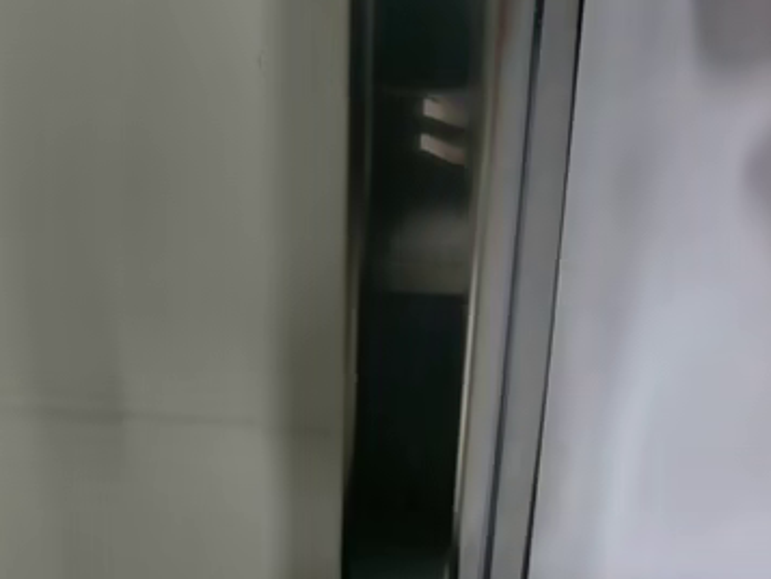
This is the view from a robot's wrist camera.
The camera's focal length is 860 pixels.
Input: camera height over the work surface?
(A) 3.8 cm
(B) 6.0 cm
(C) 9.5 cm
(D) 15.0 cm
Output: C
